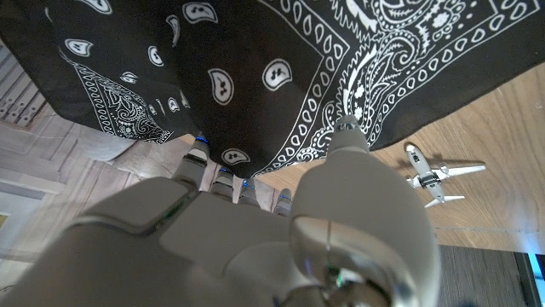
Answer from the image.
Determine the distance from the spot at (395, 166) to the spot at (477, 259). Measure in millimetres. Close to 1844 millimetres.
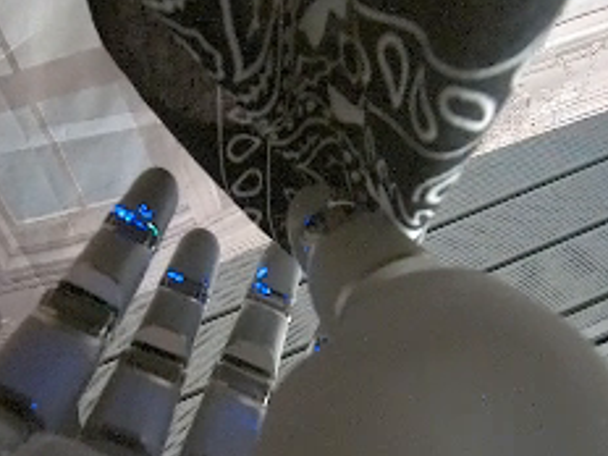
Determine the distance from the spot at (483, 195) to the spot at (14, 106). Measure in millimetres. Close to 1441 millimetres.
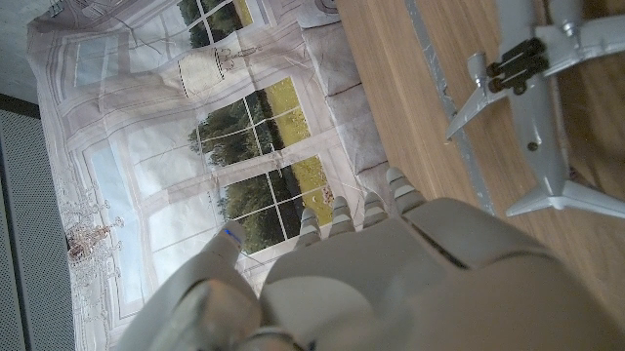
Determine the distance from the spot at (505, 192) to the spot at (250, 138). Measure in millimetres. Close to 469 millimetres.
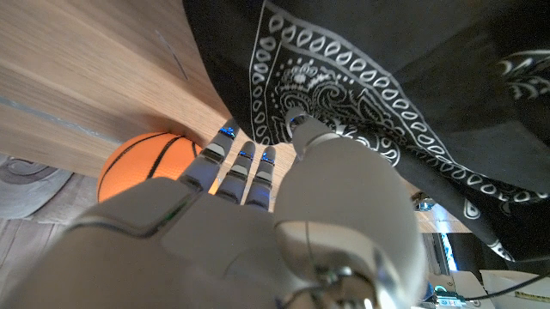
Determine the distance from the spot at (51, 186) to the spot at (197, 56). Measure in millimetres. Close to 506 millimetres.
